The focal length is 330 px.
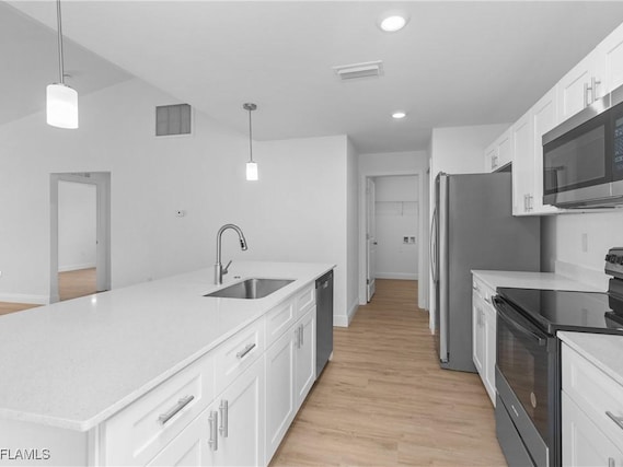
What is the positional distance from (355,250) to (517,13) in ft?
11.6

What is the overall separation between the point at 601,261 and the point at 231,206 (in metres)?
4.07

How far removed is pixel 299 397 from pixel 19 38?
4.70 m

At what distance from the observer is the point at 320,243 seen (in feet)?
14.4

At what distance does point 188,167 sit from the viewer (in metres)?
4.90

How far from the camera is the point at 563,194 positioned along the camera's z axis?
5.46 feet

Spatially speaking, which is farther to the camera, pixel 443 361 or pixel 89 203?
pixel 89 203

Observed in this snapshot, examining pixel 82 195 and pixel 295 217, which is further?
pixel 82 195

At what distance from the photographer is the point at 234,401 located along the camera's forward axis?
1.32 m

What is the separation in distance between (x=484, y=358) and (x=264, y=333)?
178 centimetres

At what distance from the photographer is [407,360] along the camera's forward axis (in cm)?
316

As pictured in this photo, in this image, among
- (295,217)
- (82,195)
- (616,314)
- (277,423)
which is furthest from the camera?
(82,195)

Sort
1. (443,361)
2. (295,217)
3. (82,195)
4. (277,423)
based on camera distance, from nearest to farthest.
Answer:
(277,423) → (443,361) → (295,217) → (82,195)

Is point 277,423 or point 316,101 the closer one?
point 277,423

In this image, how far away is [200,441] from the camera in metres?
1.10

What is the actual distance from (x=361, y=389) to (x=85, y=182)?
252 inches

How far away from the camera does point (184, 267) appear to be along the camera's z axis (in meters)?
4.94

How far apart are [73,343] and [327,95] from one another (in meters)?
2.64

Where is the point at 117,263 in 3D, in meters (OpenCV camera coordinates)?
(-3.05, 0.47, 5.27)

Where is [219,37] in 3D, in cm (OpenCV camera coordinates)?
(-57, -122, 205)

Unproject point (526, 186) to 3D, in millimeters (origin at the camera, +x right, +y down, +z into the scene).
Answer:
(1600, -351, 2364)

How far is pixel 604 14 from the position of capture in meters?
1.71

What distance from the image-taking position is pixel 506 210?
8.91 feet
